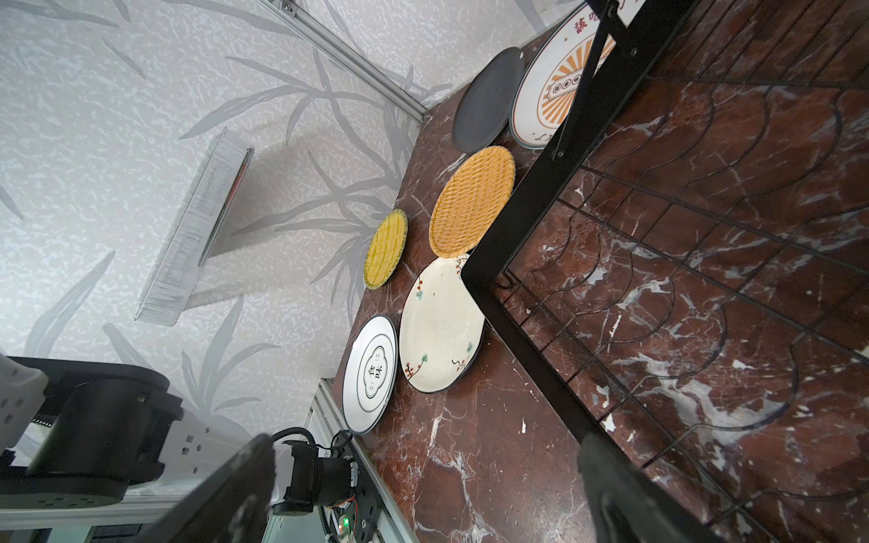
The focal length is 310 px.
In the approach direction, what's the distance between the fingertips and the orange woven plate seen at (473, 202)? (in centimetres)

42.2 cm

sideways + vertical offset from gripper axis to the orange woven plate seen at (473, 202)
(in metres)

right: 0.086 m and down: 0.037 m

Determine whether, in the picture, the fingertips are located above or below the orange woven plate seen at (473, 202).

below

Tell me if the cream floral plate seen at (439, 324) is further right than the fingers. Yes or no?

yes

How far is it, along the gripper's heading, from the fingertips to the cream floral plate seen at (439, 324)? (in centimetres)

31.9 cm

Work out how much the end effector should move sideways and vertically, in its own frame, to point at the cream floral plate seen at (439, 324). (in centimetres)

right: 2.9 cm and down: 18.5 cm

